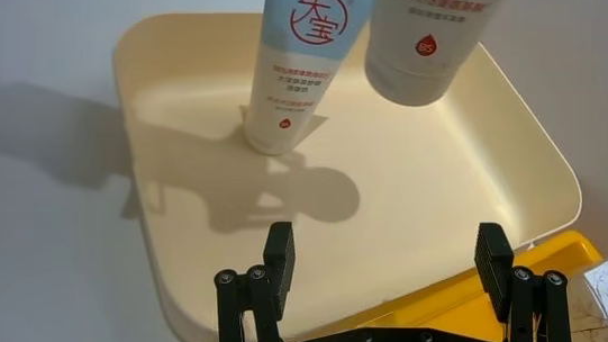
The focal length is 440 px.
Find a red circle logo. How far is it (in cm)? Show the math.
Location: (318, 18)
Edge pixels: (290, 18), (347, 18)
Size in the image = 347 - 290 = 57 px
Physical size ≈ 3.8 cm
Depth = focal length × physical size / size in the image = 440 × 3.8 / 57 = 29.3 cm
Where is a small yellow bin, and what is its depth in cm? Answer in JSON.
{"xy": [455, 305], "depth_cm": 28.8}
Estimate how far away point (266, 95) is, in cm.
33.2
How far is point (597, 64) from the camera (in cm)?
37.0
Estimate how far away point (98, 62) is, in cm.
38.0
